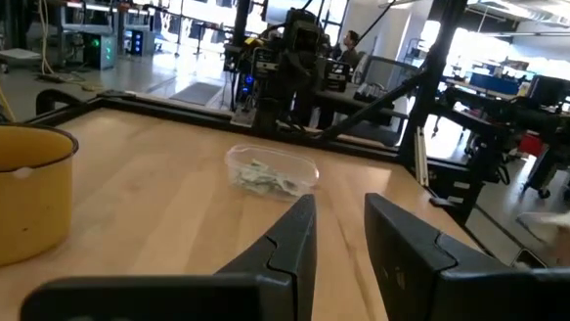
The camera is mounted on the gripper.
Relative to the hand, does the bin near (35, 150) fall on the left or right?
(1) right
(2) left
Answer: 2
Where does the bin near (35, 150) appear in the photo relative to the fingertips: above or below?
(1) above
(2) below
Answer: 1
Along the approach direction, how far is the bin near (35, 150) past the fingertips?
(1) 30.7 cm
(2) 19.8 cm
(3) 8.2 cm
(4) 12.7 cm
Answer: 2
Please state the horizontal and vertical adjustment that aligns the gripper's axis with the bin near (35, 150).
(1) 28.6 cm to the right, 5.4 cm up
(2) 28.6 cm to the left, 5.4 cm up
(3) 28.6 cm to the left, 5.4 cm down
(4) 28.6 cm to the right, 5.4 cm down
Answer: 3
